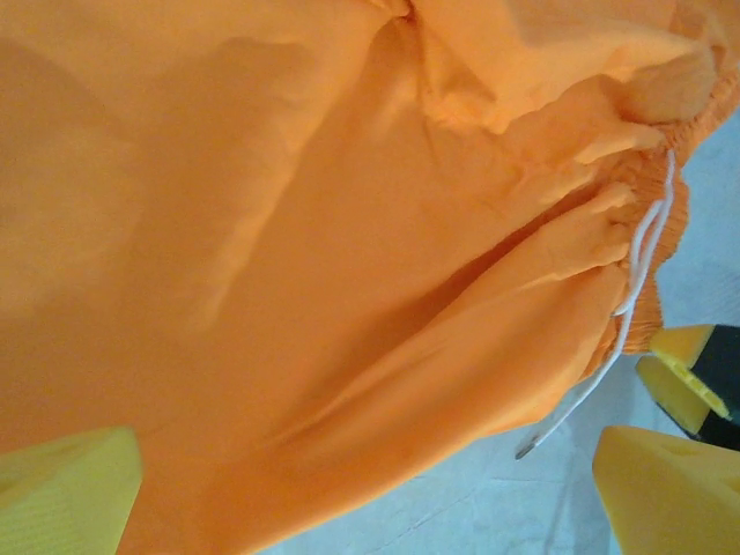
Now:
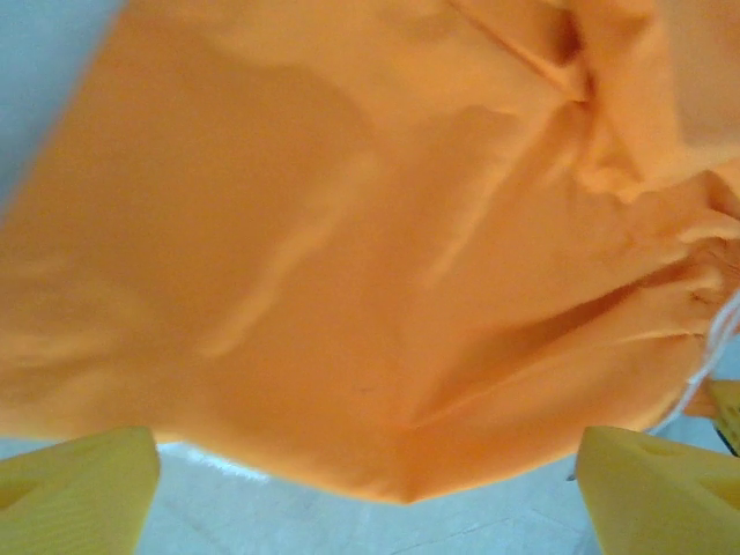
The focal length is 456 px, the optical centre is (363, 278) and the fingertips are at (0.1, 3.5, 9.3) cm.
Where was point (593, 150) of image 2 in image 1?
[430, 74]
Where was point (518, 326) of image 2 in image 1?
[394, 305]
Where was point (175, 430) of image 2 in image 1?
out of view
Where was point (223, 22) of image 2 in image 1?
out of view
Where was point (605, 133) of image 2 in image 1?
[436, 50]
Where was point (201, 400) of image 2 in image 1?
out of view
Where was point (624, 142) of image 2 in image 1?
[460, 58]
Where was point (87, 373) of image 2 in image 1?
out of view
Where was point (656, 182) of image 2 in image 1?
[518, 98]
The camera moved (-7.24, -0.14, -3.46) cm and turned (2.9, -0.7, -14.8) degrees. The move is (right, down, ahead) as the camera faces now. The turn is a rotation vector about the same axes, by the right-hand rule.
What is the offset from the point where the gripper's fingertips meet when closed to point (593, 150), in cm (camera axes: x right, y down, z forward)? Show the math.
Same point in image 1: (430, 74)
Lens distortion: small
Corrected for the turn = (430, 74) rotated by (-2.9, 0.7, 14.8) degrees = (480, 124)
Parallax in x = 480 - 593 = -113 px
Pixels from centre = 480 - 363 = 117 px
Depth = (focal length × move right - pixels from centre × move ahead) / parallax = (456 × (-7.24) - 117 × (-3.46)) / (-113) = (-3301.44 - (-404.82)) / (-113) = -2896.62 / (-113) = 25.6 cm
Right of the camera ≈ 13.0 cm
Down from the camera ≈ -7.3 cm
Offset = (right, down, depth) - fingertips = (13.0, -7.3, 25.6) - (0.1, 3.5, 9.3) = (12.9, -10.8, 16.3) cm
Between the fingers? no
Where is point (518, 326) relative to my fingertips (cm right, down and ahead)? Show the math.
Same point in image 1: (394, 305)
Lens distortion: small
Corrected for the turn = (394, 305) rotated by (-2.9, 0.7, 14.8) degrees = (389, 336)
Parallax in x = 389 - 518 = -129 px
Pixels from centre = 389 - 363 = 26 px
Depth = (focal length × move right - pixels from centre × move ahead) / parallax = (456 × (-7.24) - 26 × (-3.46)) / (-129) = (-3301.44 - (-89.96)) / (-129) = -3211.48 / (-129) = 24.9 cm
Right of the camera = (x - centre x) × depth / focal length = (518 - 363) × 24.9 / 456 = 8.5 cm
Down from the camera = (y - centre y) × depth / focal length = (326 - 278) × 24.9 / 456 = 2.6 cm
Offset = (right, down, depth) - fingertips = (8.5, 2.6, 24.9) - (0.1, 3.5, 9.3) = (8.4, -0.9, 15.6) cm
Between the fingers? no
